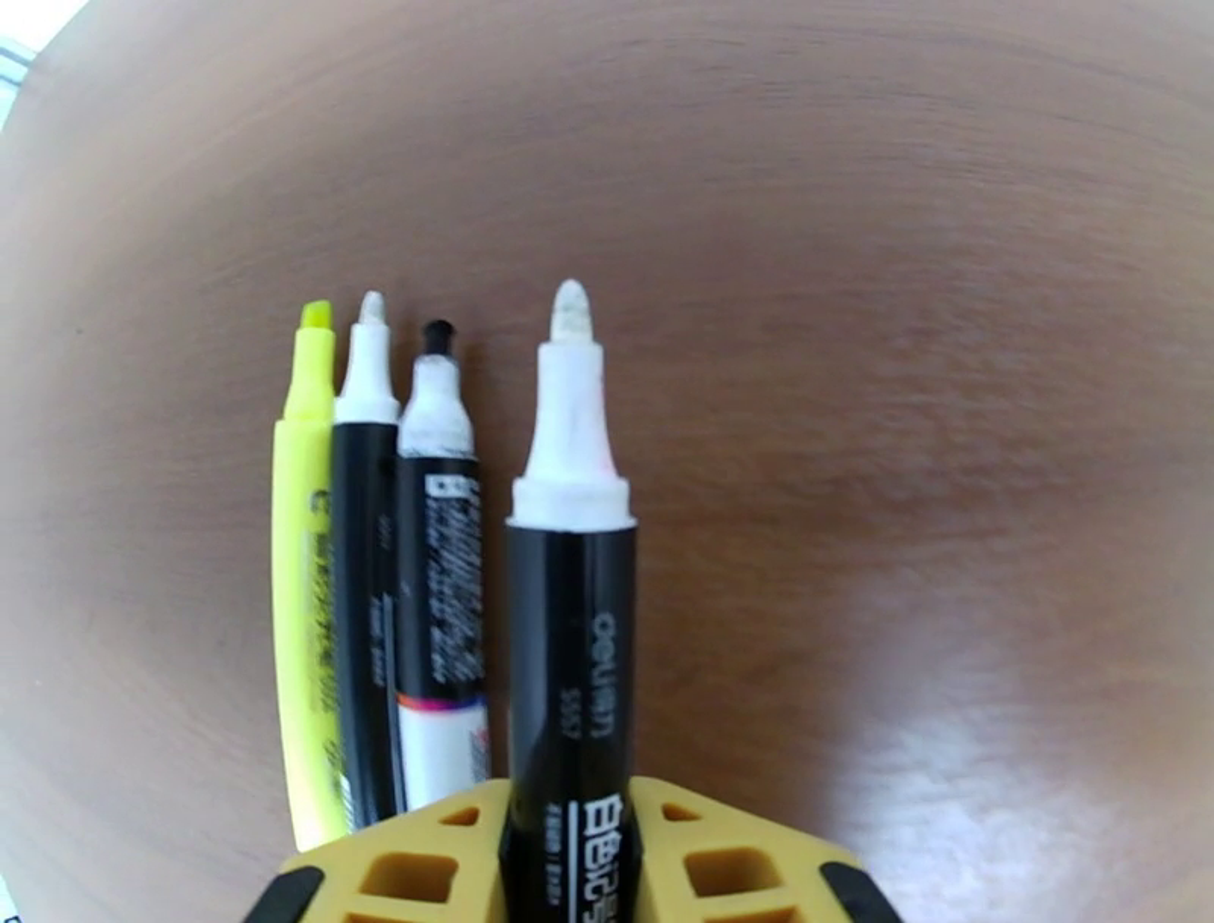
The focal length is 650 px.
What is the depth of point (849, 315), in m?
0.101
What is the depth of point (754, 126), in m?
0.106
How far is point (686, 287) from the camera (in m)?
0.109
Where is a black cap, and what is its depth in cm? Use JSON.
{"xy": [436, 334], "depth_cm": 11.4}
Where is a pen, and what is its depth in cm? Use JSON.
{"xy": [571, 856], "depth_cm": 6.4}
